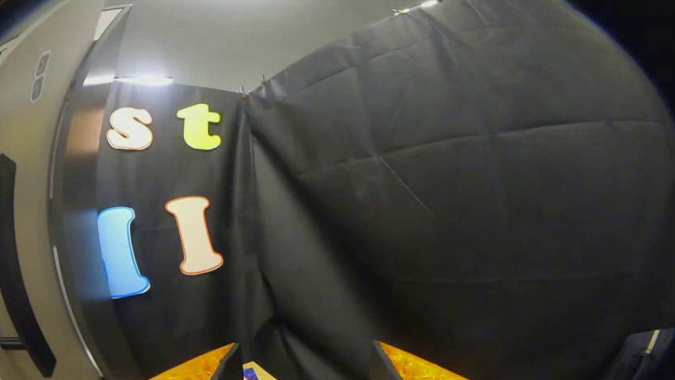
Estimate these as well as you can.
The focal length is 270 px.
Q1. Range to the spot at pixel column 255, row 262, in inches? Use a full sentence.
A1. The distance from the camera to the spot at pixel column 255, row 262 is 36.6 in.

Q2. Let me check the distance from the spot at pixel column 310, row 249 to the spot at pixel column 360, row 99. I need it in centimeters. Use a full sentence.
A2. A straight line from the spot at pixel column 310, row 249 to the spot at pixel column 360, row 99 would be 56.5 cm long.

